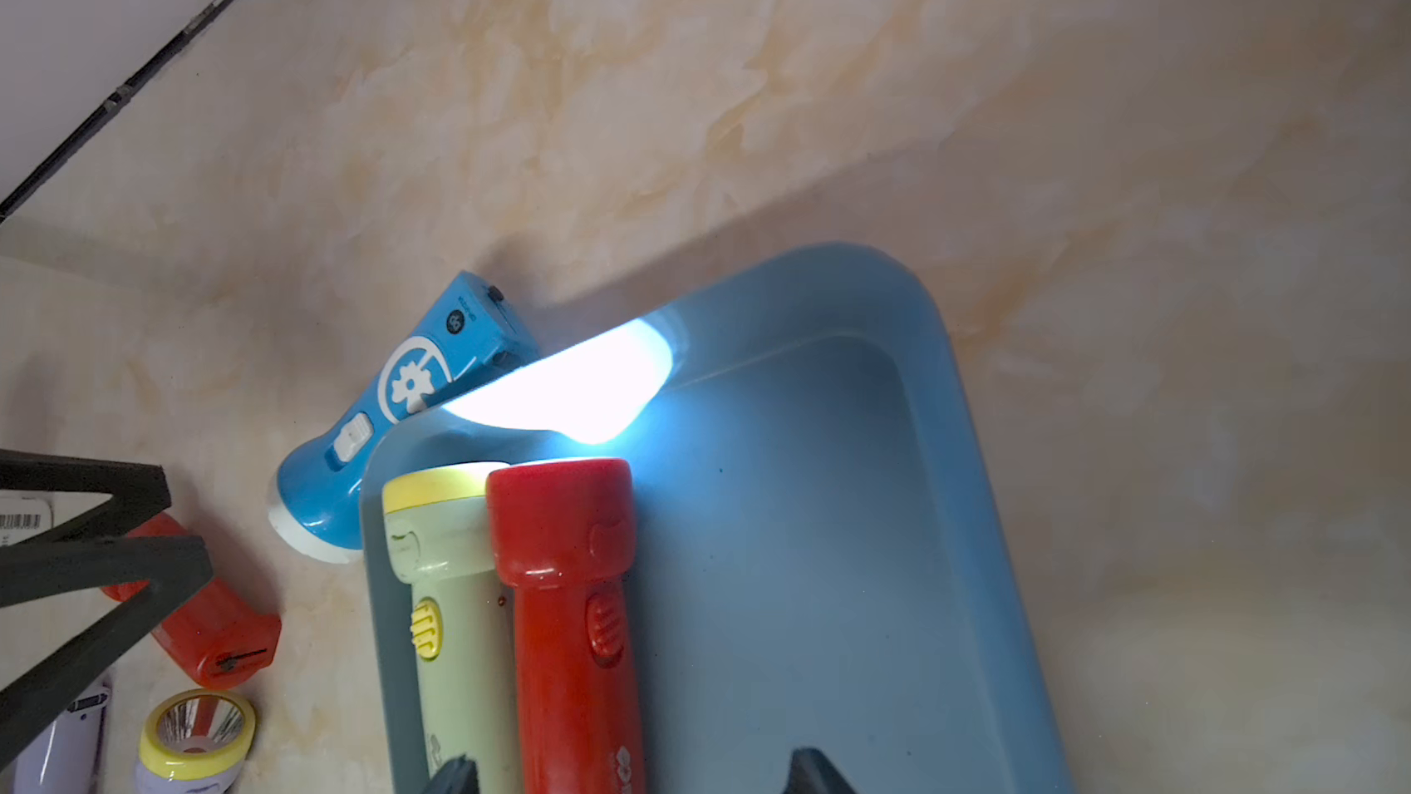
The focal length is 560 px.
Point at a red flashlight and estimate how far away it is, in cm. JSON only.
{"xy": [562, 511], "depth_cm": 16.1}
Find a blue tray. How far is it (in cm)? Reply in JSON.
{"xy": [828, 615], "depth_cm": 16.4}
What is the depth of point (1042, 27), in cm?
14.5
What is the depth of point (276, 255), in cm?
31.2
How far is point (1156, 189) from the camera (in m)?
0.13
